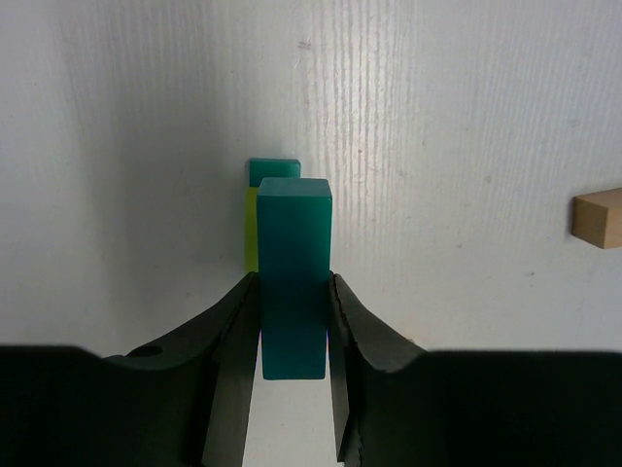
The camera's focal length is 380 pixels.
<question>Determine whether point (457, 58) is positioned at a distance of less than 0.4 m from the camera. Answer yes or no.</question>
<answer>yes</answer>
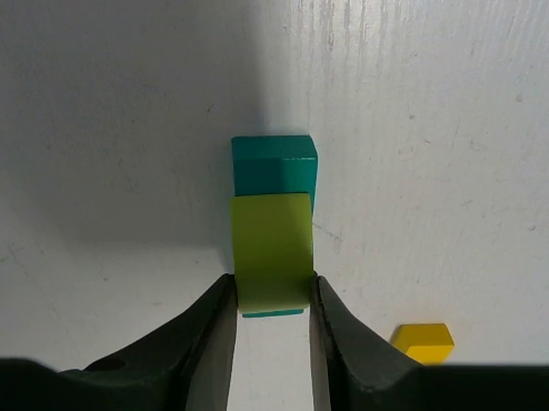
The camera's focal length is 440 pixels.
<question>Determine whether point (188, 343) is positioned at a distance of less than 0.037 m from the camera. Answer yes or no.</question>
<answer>no</answer>
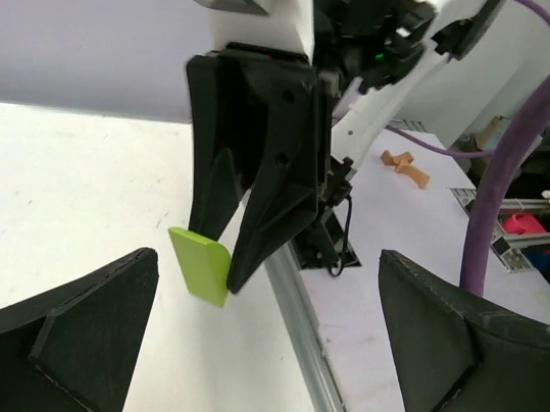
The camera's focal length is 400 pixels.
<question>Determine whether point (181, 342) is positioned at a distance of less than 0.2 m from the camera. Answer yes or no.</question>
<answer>no</answer>
